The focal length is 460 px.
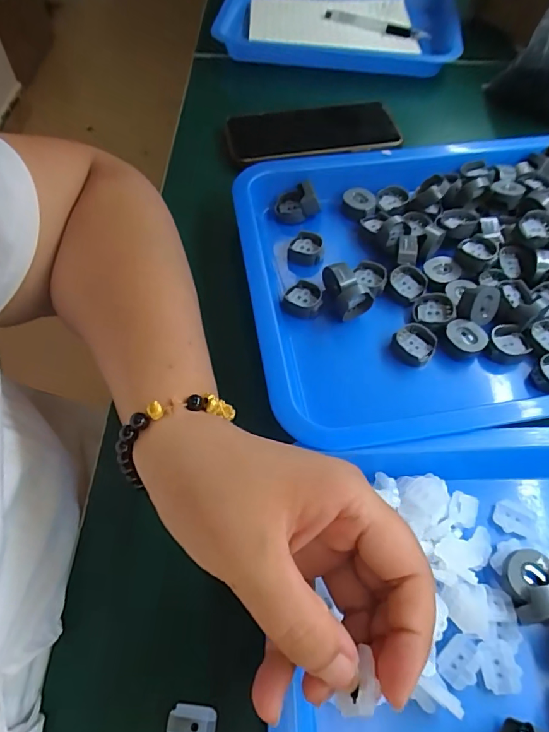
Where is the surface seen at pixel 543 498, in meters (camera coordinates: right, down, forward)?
(0.159, 0.078, 0.271)

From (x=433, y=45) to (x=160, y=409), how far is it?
516mm

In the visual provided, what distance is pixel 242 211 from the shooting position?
35.8cm

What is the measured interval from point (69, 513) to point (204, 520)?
0.419ft

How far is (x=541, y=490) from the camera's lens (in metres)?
0.273

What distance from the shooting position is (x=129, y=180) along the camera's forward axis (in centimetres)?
29.7

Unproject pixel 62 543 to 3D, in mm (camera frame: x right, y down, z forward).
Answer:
(-113, 95, 245)

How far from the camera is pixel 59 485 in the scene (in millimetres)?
258

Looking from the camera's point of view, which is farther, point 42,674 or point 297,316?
point 297,316

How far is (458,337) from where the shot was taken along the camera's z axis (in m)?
0.313

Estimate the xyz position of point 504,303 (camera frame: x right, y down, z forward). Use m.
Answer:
(0.161, -0.044, 0.322)

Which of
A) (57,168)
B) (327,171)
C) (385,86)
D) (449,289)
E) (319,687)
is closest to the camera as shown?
(319,687)

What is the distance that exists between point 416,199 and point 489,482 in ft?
0.753

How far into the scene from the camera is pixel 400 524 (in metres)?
0.175

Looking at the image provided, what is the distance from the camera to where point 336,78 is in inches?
19.83

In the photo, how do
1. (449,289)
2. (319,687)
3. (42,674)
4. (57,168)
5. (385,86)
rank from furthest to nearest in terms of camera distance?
(385,86) → (449,289) → (57,168) → (42,674) → (319,687)

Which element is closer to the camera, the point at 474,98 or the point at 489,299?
the point at 489,299

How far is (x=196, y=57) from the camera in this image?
516 mm

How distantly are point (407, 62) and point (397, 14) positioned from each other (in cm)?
11.1

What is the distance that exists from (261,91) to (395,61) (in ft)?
0.513

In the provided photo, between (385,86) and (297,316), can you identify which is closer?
(297,316)

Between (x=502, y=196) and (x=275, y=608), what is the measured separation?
355mm

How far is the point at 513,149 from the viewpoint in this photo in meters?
0.394
